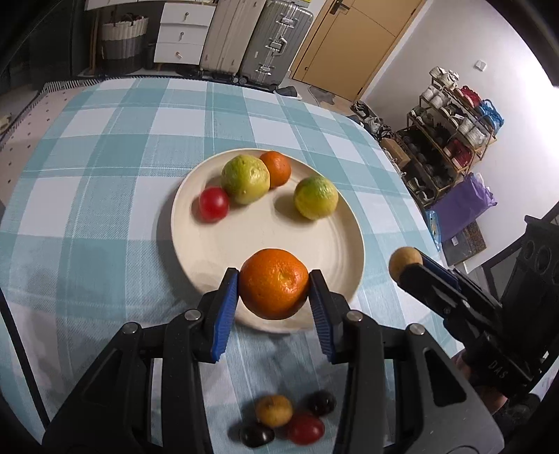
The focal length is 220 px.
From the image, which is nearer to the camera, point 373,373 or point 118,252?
point 373,373

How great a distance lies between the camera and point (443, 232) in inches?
47.25

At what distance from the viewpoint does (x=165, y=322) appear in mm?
138

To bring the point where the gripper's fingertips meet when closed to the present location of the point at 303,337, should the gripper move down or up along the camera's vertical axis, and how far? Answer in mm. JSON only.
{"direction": "down", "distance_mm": 73}

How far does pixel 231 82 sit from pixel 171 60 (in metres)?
0.50

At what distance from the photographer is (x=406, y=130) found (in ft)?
4.94

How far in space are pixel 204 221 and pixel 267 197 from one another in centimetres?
7.8

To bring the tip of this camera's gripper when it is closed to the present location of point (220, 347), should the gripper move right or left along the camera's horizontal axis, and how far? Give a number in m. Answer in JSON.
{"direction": "left", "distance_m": 0.020}

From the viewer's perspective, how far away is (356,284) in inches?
7.63

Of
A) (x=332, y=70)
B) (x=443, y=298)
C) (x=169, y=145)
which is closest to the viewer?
(x=443, y=298)

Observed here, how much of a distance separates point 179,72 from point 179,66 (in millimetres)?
49

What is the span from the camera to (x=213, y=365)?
0.13 metres

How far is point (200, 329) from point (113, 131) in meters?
0.28

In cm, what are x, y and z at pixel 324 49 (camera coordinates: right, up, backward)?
(50.1, 168.8, -160.9)

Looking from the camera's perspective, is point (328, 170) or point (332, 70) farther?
point (332, 70)

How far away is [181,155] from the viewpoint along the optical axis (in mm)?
232

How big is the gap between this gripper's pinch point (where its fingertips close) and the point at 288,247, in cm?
8.8

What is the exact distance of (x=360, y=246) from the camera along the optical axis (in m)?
0.23

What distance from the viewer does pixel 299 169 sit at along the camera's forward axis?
10.24 inches

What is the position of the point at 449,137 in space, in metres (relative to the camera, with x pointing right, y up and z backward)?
(1.341, 0.623, -1.139)

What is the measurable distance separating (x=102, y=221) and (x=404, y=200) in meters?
0.49

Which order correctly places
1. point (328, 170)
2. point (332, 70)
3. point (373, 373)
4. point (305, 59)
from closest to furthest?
point (373, 373) → point (328, 170) → point (305, 59) → point (332, 70)

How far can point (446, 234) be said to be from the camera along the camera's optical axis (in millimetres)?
1178

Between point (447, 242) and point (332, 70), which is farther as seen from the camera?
point (332, 70)

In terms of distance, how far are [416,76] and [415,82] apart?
0.07 m

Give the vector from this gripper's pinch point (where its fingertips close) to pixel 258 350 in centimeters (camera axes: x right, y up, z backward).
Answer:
(-1.3, -7.4, -2.2)

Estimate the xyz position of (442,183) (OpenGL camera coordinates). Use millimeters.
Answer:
(1254, 264, -1224)
